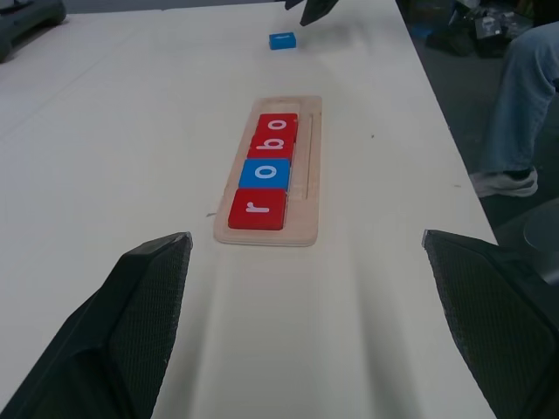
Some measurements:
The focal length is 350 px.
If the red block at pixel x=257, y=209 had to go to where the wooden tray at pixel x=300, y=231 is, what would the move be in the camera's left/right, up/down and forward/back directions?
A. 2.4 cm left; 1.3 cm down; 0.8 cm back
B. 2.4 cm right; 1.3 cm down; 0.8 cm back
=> B.
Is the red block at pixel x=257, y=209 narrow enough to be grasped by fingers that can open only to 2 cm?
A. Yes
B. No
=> B.
